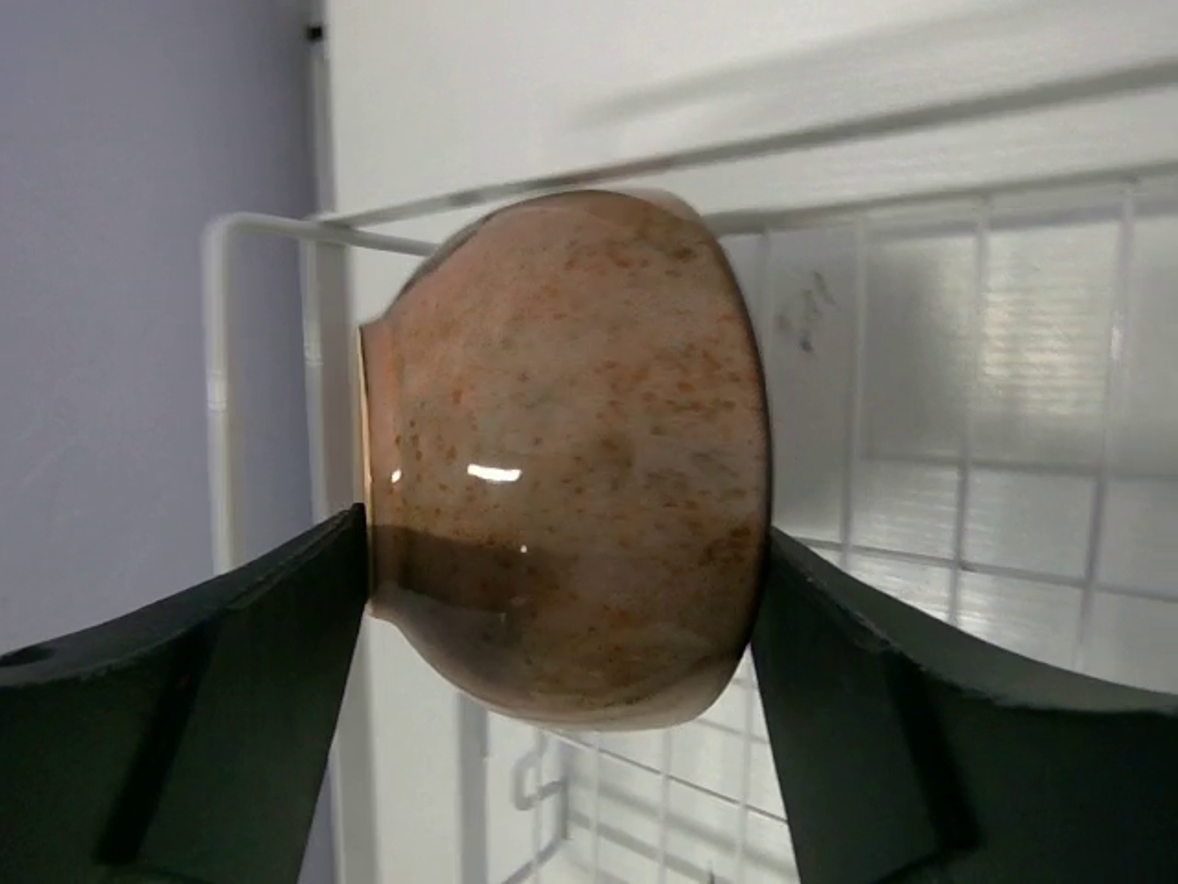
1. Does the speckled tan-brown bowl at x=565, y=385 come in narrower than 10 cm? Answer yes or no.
Yes
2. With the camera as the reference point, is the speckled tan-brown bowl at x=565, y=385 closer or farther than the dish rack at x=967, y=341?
Closer
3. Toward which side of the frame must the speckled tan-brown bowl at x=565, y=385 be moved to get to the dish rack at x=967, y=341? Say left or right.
Right
